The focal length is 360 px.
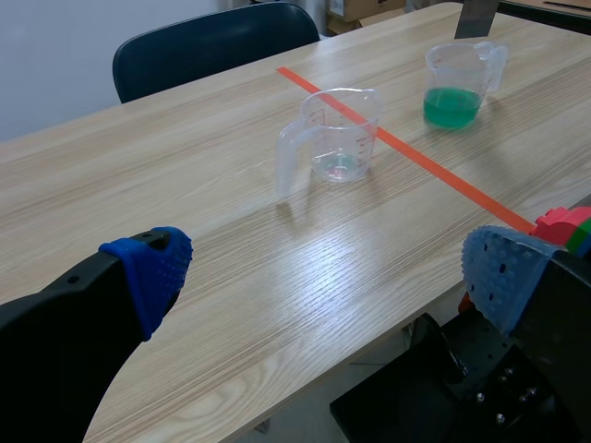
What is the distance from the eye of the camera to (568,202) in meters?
0.396

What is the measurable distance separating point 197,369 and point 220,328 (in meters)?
0.040

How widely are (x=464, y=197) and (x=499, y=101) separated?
238mm

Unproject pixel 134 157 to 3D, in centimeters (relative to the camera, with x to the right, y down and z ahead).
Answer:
(-23.8, -10.4, 52.3)

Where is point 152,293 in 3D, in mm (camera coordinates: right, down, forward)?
(-38, 17, 95)

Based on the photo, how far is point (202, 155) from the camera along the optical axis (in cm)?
51.2

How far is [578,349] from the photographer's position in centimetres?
7.1

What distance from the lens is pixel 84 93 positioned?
3.062ft

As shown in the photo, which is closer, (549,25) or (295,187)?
(295,187)

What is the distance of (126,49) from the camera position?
2.125 feet

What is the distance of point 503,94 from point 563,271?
60.0 centimetres

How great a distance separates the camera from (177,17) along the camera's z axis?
1.450 m

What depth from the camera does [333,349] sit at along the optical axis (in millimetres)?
302

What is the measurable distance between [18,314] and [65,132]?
0.646 m

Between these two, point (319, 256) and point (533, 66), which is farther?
point (533, 66)

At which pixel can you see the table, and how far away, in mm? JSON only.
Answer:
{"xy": [305, 277], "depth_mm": 355}

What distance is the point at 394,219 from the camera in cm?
39.9

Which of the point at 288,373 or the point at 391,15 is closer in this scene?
the point at 288,373
